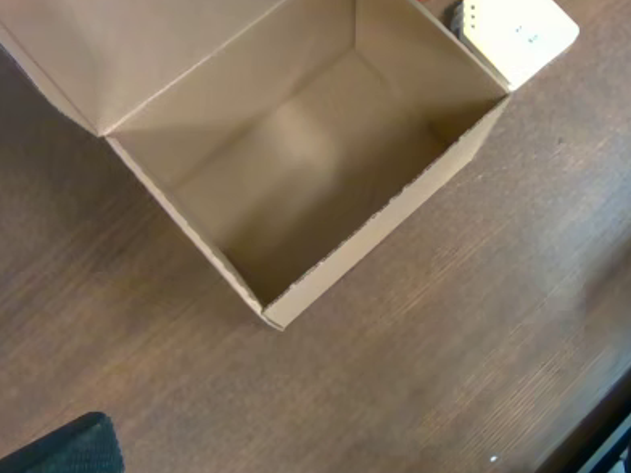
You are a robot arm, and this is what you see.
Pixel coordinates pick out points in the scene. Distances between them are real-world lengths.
Euclidean distance the point at (271, 259) to the point at (375, 71): 17 centimeters.
the point at (34, 160) → the point at (388, 31) length: 27 centimeters.
the point at (512, 129) range from camera: 40 centimeters.
camera depth of the point at (271, 259): 38 centimeters.
